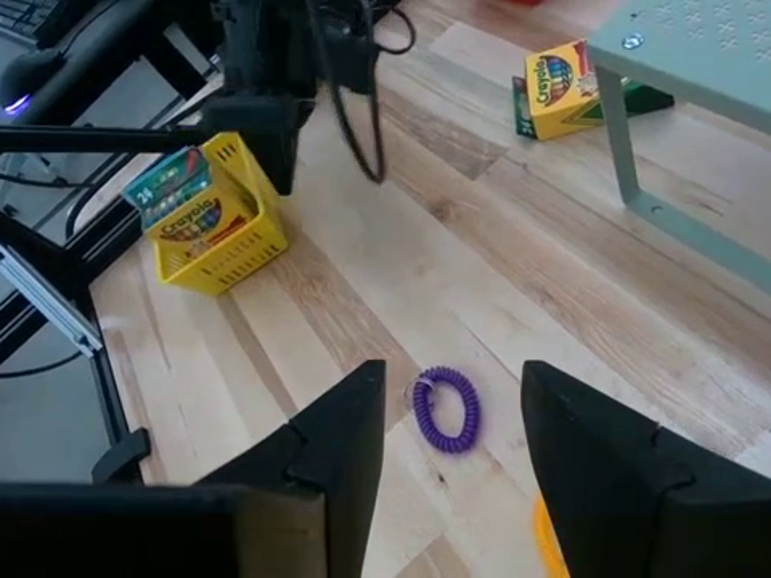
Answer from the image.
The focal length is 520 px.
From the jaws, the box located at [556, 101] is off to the right as seen in the photo.
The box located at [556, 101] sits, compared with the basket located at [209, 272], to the right in the photo.
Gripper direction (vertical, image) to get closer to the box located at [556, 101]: up.
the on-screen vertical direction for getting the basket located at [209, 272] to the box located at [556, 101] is up
